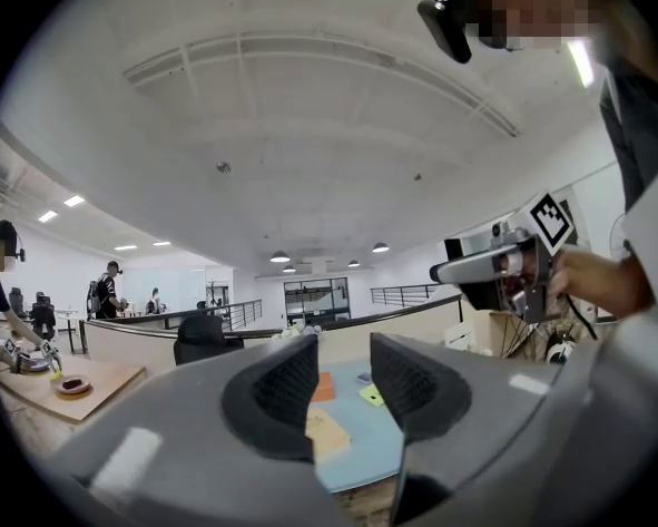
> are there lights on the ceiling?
yes, there are several lights on up there.
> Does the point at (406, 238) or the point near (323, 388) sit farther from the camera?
the point at (406, 238)
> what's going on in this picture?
a gripper's dark jaws are held over a table with a blue mat and some colorful flat items, in a big white room with people working in the background.
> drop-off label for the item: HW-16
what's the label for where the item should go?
it's HW-16
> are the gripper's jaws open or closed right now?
they're open, with a gap between them.
